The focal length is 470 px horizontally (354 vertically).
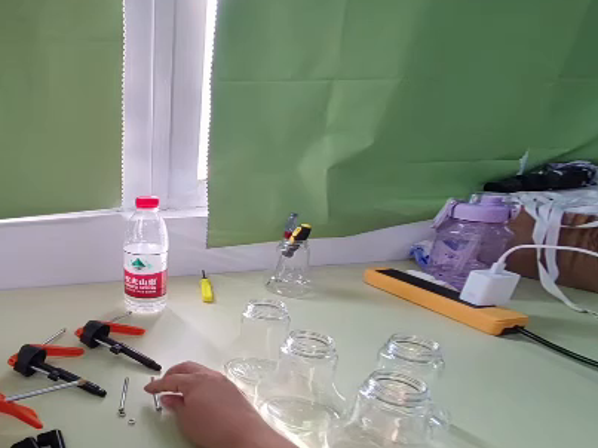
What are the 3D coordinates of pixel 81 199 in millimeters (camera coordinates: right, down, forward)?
(-336, -55, 720)

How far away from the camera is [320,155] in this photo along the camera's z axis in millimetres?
921

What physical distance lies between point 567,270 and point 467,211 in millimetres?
224

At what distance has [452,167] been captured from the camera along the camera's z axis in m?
1.123

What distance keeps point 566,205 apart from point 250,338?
2.277ft

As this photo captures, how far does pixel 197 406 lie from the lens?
1.359 feet

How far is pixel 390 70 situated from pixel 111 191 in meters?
0.549

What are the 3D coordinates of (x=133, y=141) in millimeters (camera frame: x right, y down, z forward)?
(-275, -196, 809)

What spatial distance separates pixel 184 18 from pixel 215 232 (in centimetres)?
46.5

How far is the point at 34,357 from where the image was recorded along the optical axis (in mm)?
466

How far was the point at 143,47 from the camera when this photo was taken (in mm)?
748

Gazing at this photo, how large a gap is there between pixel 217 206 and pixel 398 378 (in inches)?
19.62

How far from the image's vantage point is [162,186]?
845 millimetres

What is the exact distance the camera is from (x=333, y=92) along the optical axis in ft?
2.965

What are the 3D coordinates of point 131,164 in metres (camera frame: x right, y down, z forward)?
(-0.280, -0.143, 0.815)

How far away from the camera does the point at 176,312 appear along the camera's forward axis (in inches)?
27.87

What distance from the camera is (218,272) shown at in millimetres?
862
